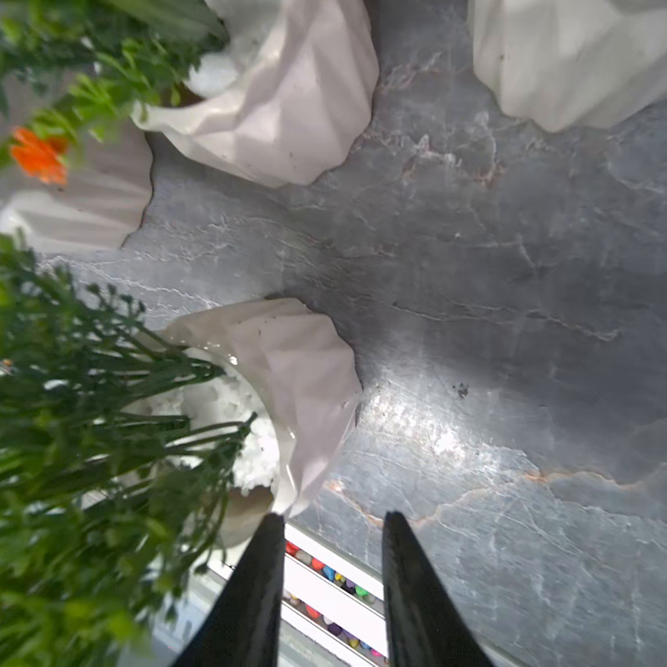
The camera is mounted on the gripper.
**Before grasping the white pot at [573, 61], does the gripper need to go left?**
nope

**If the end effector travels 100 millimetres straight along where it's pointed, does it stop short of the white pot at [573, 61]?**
nope

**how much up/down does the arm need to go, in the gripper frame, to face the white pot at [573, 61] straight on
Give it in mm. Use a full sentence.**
In tool coordinates, the vertical delta from the gripper's pointing axis to the white pot at [573, 61] is 103 millimetres up.

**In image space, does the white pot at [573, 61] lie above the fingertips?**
Yep.

